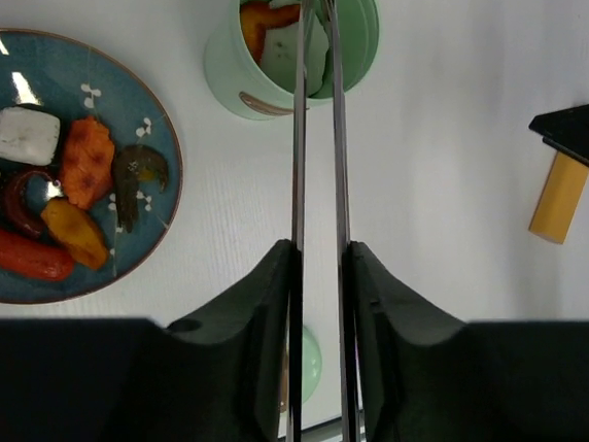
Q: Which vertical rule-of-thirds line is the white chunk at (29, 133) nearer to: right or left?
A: Left
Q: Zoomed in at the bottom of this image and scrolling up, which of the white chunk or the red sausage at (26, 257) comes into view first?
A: The red sausage
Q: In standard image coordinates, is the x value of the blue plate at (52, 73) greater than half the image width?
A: No
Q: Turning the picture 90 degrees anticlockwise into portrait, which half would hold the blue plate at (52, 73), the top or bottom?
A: Bottom
